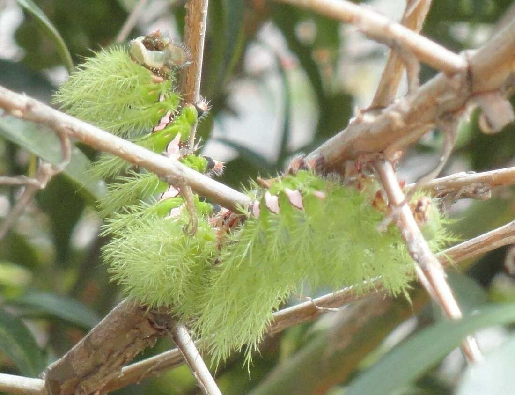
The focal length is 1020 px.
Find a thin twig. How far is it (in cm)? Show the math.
Position in the image: (423, 256)
Edge pixels: (378, 160), (475, 361)
Apparent span = √((475 − 378)² + (361 − 160)²) = 223 px
Physical span ≈ 3.2 cm
Distance from the camera = focal length × physical span / apparent span = 1020 × 3.2 / 223 = 14.6 cm
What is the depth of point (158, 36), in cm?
19.9
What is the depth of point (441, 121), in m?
0.144
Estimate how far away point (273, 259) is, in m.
0.178
